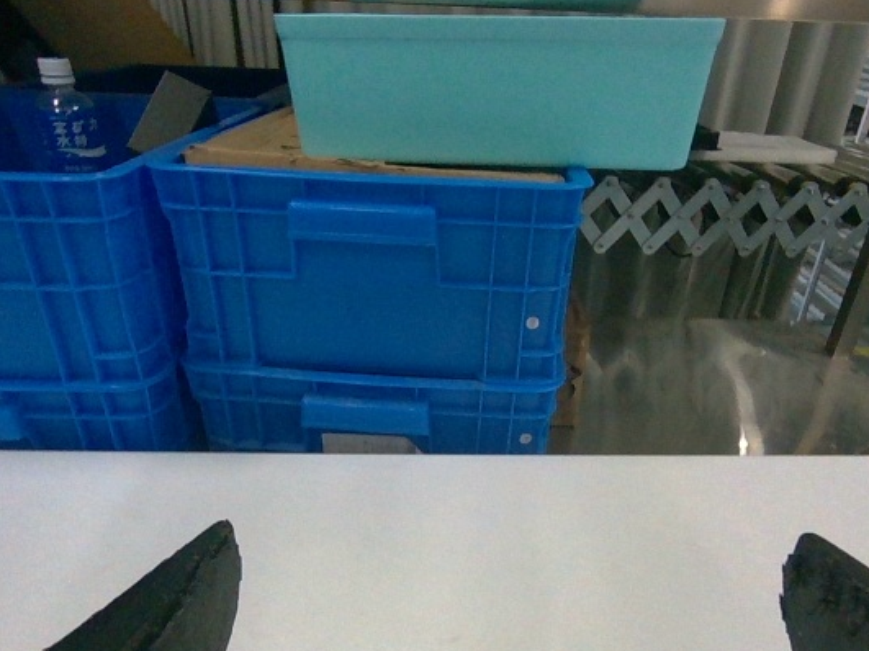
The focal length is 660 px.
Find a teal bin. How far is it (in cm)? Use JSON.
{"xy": [465, 90], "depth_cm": 48.2}
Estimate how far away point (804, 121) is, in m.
1.64
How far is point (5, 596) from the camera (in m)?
0.39
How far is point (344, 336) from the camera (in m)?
0.52
